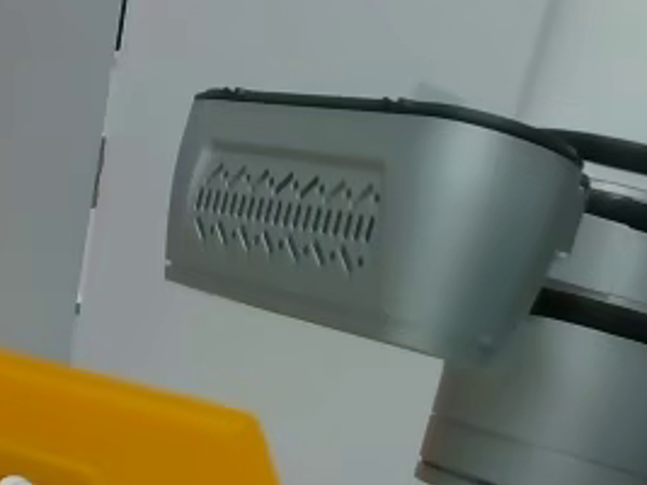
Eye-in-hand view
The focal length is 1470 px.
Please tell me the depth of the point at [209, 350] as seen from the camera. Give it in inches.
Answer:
About 35.3 inches
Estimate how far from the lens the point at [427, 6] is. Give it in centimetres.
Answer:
About 86.1 centimetres
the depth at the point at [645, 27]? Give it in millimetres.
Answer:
About 329 millimetres
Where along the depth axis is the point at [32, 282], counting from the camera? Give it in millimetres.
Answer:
About 850 millimetres
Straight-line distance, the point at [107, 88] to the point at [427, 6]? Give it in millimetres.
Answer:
About 197 millimetres
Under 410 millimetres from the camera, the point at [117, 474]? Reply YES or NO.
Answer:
NO
